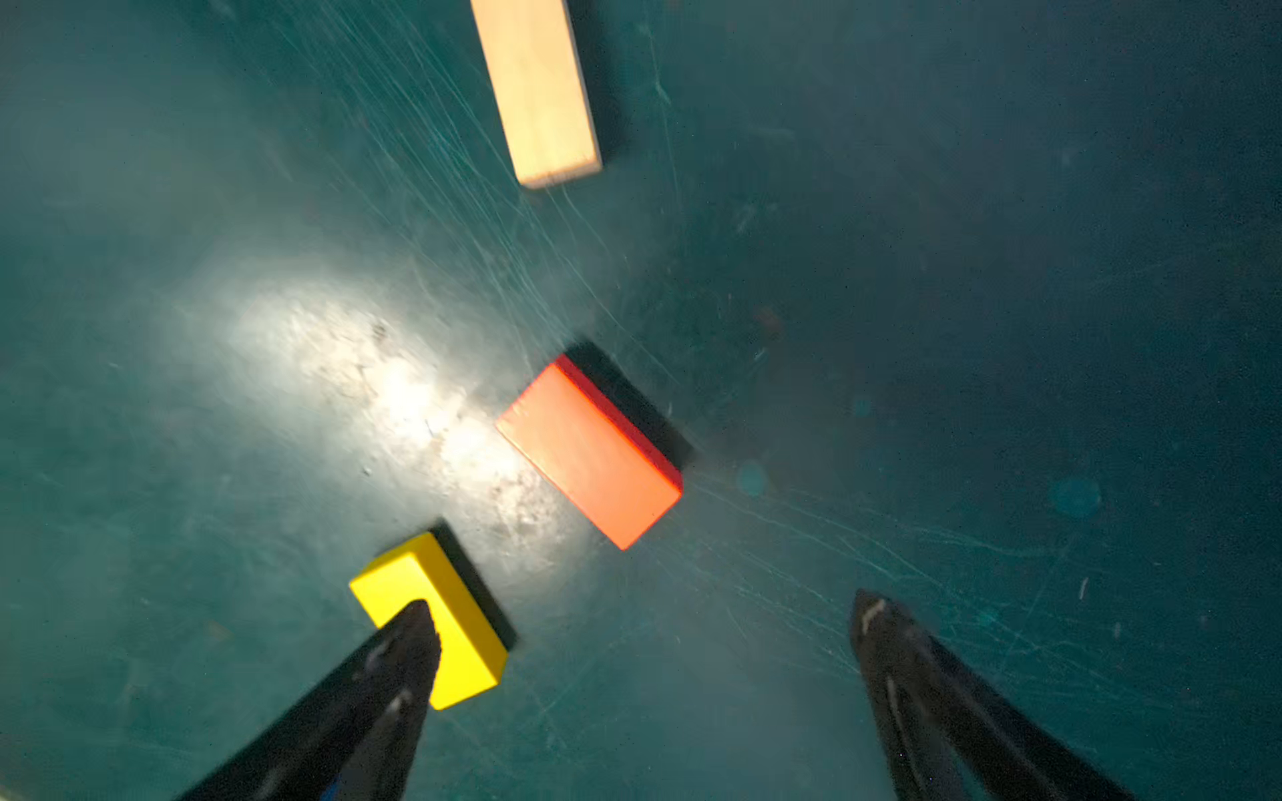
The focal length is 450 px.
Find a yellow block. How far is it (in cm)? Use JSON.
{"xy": [527, 37], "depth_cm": 12.6}
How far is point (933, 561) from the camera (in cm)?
17.2
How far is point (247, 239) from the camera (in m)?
0.156
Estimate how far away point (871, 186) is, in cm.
14.7
